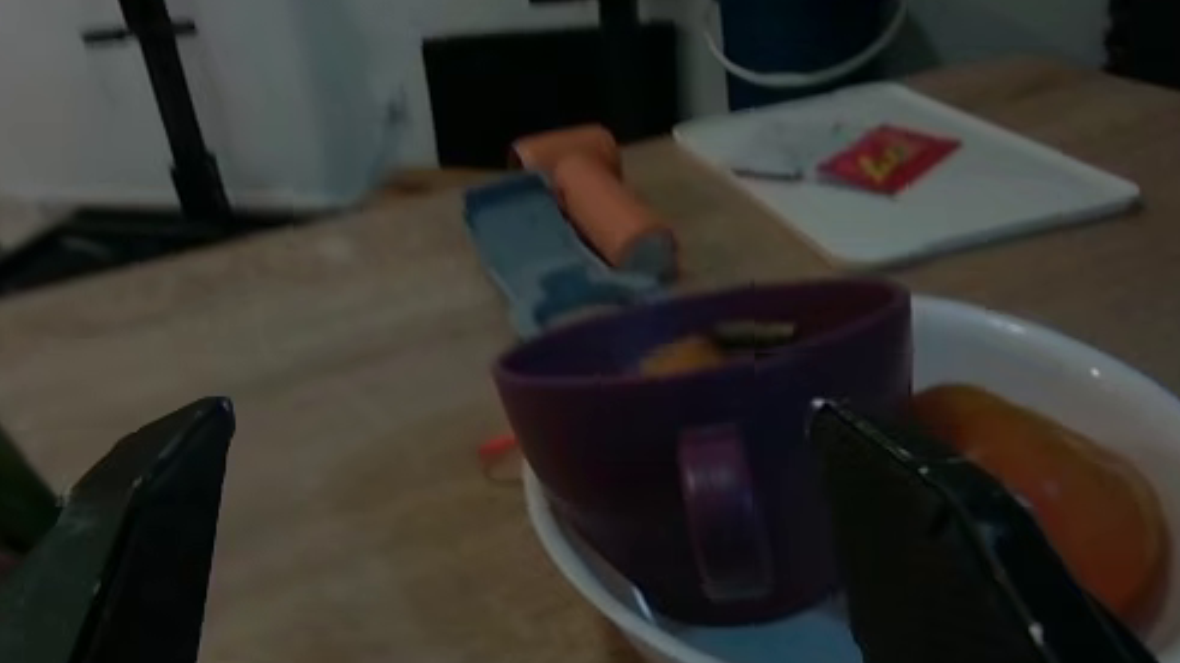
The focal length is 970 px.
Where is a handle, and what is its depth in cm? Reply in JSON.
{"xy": [717, 510], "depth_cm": 17.3}
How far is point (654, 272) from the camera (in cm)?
44.5
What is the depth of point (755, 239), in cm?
47.9
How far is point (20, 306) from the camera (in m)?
0.539
